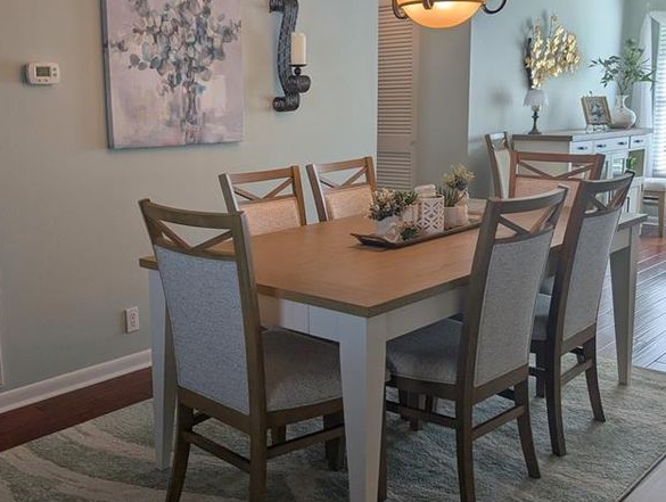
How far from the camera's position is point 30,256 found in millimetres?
3131

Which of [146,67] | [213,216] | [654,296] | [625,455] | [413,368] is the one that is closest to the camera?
[213,216]

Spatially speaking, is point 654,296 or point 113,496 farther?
point 654,296

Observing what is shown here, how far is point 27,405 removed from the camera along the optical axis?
3.16 metres

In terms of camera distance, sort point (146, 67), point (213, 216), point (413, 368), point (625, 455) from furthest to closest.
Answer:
point (146, 67), point (625, 455), point (413, 368), point (213, 216)

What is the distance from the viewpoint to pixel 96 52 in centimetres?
325

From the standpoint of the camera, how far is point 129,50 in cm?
335

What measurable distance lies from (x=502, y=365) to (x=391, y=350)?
353 millimetres

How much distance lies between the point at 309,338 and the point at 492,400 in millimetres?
1184

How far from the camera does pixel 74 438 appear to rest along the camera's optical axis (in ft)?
9.39

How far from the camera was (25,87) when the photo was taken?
3018 mm

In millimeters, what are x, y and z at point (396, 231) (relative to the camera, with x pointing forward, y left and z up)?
(2766, -227, 71)

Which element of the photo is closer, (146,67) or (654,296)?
(146,67)

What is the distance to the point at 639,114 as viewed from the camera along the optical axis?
25.1 feet

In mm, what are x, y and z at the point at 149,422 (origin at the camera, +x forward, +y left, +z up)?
(3024, 751, -704)

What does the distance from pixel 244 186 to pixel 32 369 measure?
1530mm

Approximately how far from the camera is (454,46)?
5.67m

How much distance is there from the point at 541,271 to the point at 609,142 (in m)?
4.60

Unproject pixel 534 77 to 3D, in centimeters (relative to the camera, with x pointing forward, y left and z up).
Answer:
(630, -162, 141)

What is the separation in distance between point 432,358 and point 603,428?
3.54 ft

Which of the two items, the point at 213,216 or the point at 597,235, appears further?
the point at 597,235

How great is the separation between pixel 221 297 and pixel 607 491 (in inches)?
58.7

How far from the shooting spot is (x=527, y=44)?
622 cm
